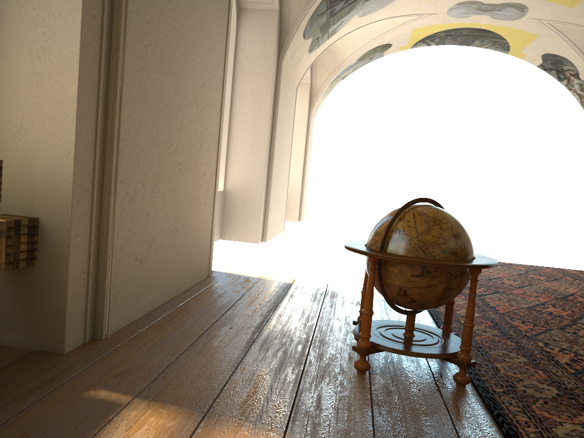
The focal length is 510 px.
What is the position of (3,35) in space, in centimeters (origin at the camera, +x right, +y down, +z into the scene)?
(-213, -143, 374)

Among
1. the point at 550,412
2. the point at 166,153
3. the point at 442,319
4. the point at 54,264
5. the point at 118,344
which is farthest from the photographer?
the point at 442,319

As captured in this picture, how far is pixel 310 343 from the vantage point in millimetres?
4719

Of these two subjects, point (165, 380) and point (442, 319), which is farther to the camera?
point (442, 319)

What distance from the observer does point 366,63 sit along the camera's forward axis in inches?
804

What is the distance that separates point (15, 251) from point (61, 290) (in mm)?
446

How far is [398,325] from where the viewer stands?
4704mm

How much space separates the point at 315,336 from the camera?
494cm

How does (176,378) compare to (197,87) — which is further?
(197,87)

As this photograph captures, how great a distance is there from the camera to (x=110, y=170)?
13.6 feet

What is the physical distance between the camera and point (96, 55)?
3.90 m

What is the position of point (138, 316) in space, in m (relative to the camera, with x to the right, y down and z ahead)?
(-1.51, 0.87, 5.00)

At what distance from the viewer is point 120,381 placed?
3.47 m

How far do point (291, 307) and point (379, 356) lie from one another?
5.48 feet

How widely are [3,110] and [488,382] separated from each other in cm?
429

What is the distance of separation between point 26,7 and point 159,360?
280 cm

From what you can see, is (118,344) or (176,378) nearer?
(176,378)

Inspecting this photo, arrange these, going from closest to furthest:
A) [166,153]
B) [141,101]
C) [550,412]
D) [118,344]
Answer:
[550,412] < [118,344] < [141,101] < [166,153]

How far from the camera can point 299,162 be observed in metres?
19.3

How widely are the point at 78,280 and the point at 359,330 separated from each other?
7.72ft

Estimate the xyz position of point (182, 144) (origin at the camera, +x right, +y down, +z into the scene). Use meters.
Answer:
(-1.24, -0.96, 5.74)

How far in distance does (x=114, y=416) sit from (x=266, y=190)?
9.09 metres

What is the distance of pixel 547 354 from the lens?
16.2ft
